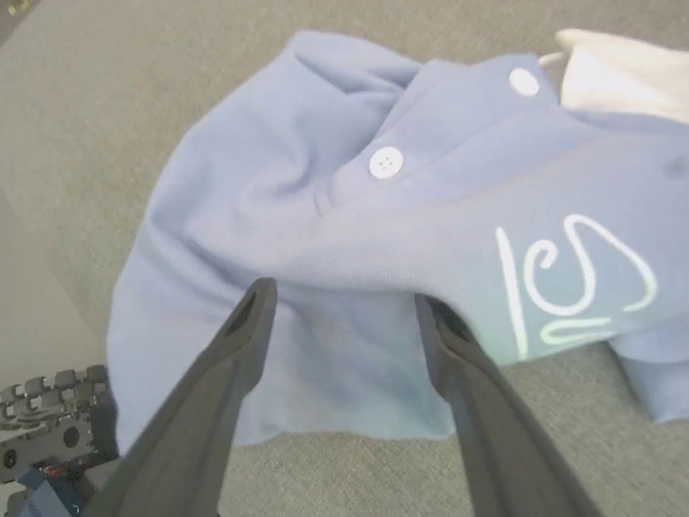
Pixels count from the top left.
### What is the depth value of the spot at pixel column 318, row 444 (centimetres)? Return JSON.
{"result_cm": 16.3}

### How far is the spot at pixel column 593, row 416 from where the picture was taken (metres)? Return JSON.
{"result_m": 0.140}

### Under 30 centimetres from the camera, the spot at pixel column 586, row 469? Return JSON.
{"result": true}

